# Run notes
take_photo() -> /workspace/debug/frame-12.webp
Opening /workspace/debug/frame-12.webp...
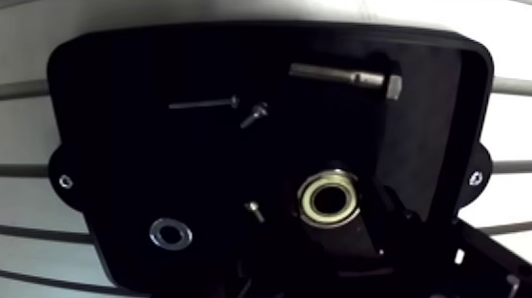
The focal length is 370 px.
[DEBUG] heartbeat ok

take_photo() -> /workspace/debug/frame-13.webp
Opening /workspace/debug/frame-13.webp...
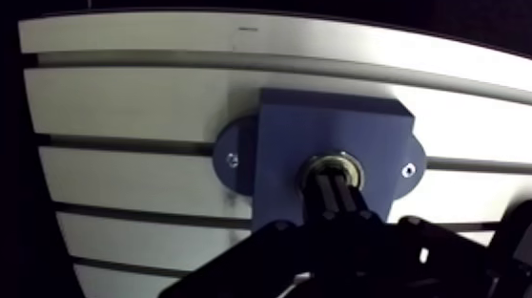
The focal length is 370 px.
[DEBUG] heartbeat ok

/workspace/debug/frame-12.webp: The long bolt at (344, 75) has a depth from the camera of 14.6cm.
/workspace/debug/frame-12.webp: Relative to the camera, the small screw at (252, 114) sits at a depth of 15.8cm.
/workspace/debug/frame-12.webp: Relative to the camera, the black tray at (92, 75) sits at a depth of 15.5cm.
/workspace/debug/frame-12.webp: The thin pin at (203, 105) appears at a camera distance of 15.8cm.
